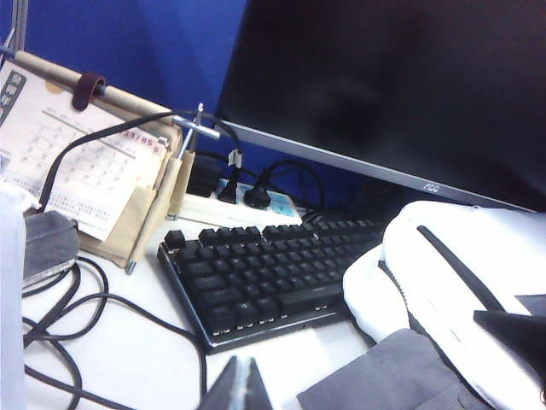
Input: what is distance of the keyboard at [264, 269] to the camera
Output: Approx. 15.6 in
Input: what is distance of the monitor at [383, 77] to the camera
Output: Approx. 17.3 in
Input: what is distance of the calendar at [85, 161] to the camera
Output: Approx. 14.7 in
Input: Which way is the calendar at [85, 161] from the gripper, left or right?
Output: Left
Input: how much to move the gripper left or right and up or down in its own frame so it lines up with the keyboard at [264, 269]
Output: Left by 0.4 in; down by 6.7 in
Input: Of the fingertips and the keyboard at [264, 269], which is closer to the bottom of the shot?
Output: The fingertips
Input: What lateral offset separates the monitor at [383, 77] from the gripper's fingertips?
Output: Right by 4.8 in
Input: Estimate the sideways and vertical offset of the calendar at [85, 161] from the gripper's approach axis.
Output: Left by 7.1 in; down by 2.5 in
